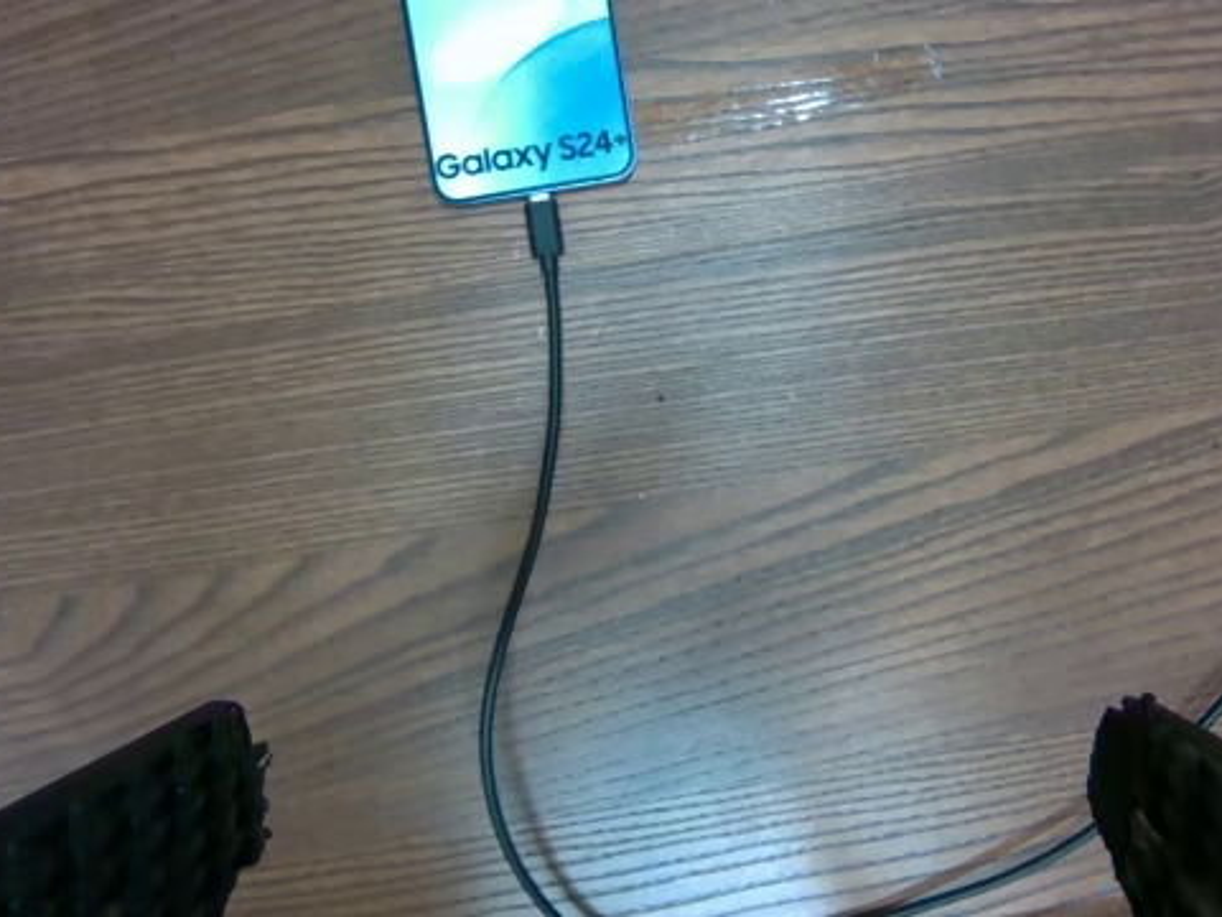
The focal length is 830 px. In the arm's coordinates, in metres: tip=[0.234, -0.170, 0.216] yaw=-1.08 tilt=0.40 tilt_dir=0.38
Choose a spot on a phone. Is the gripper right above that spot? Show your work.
Phone: pixel (520, 80)
Where the gripper would land: (632, 513)
Offset right in the image ~ -0.041 m
Offset up in the image ~ 0.158 m
Image right, in the arm's axes = (cos(yaw), sin(yaw)) = (cos(-1.08), sin(-1.08)) = (0.471, -0.882)
Image up, in the arm's axes = (-sin(yaw), cos(yaw)) = (0.882, 0.471)
Move = offset right * image right + offset up * image up = -0.041 * (0.471, -0.882) + 0.158 * (0.882, 0.471) = (0.120, 0.111) m
Goal = tip + move = (0.234, -0.170) + (0.120, 0.111) = (0.354, -0.059) m
Length of the move = sqrt(0.120**2 + 0.111**2) = 0.163 m
Lined up (within 0.02 m)? 0.163 >= 0.02, so no
